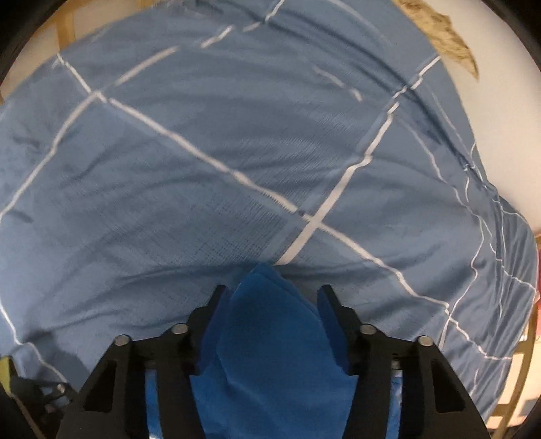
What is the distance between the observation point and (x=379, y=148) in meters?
0.237

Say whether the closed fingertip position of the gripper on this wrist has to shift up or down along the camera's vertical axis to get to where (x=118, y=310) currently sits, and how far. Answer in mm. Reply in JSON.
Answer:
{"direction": "down", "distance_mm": 28}

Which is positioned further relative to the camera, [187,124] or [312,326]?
[187,124]

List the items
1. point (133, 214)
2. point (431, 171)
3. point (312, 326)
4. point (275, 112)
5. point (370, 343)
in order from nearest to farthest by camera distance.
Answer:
point (370, 343), point (312, 326), point (133, 214), point (275, 112), point (431, 171)

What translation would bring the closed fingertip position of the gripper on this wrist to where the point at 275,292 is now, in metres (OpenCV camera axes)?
(0.000, 0.004, 0.007)

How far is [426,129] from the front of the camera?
340mm

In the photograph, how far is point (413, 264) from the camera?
0.209 meters

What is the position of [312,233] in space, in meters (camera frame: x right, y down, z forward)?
(0.034, 0.001, 0.180)

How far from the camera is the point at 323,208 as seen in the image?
0.186 meters

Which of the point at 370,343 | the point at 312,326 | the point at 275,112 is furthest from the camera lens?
the point at 275,112

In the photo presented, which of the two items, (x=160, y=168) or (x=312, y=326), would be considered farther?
(x=160, y=168)

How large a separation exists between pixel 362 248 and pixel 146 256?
7.69 inches

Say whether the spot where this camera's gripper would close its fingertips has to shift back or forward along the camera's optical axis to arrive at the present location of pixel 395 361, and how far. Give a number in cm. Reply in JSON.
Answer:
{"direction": "back", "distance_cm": 6.8}

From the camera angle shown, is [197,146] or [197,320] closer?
[197,320]

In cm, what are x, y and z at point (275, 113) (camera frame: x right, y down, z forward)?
(0.3, -13.0, 20.2)

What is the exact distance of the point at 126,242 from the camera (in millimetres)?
147

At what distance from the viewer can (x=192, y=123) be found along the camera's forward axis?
0.174 m

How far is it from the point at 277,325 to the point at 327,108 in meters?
0.252

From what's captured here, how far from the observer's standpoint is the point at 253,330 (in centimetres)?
12.7

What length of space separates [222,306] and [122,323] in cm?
11.1

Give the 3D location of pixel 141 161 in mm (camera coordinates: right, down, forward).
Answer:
(-123, -66, 158)

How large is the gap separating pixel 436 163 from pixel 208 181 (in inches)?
16.16

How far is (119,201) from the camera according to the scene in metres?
0.152

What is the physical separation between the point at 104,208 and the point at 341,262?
0.228 m

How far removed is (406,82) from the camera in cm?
29.3

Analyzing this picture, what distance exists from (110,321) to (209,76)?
0.283 m

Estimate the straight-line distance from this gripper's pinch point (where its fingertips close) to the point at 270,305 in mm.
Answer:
13
